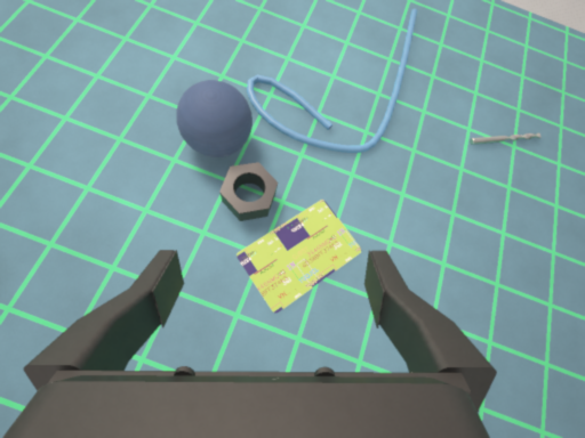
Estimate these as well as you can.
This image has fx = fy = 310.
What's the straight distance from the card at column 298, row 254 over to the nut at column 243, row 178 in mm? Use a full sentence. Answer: Taking depth into account, the card at column 298, row 254 and the nut at column 243, row 178 are 74 mm apart.
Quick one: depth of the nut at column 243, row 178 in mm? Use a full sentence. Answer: From the viewpoint of this photo, the nut at column 243, row 178 is 249 mm away.
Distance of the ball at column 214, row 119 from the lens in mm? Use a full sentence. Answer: The scene depth at the ball at column 214, row 119 is 215 mm.
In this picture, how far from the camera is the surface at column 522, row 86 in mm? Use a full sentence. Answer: In camera coordinates, the surface at column 522, row 86 has a depth of 336 mm.
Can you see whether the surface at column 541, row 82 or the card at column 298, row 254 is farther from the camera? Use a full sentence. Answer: When the surface at column 541, row 82 and the card at column 298, row 254 are compared by camera distance, the farther is the surface at column 541, row 82.
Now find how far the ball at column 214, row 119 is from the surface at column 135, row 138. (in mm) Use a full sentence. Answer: The actual distance between the surface at column 135, row 138 and the ball at column 214, row 119 is close to 88 mm.
